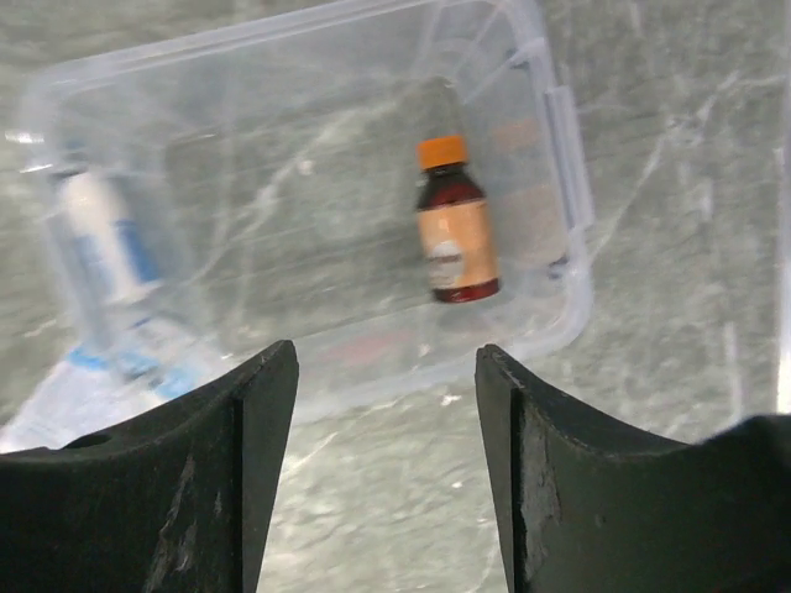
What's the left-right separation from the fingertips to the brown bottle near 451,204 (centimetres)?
3.0 centimetres right
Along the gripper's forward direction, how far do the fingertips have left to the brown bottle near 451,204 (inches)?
about 5.5 inches
